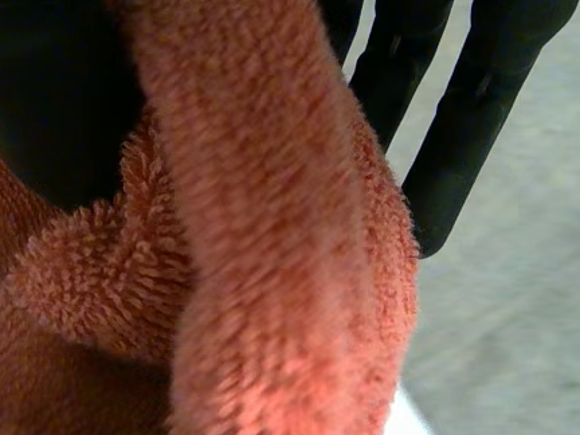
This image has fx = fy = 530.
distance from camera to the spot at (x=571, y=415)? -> 21.3in
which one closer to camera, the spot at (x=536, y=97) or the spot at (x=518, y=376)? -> The spot at (x=518, y=376)
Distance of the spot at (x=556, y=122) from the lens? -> 25.4in
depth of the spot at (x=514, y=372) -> 22.8in
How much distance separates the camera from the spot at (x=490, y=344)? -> 23.6in
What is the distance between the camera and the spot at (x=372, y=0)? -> 33.1in
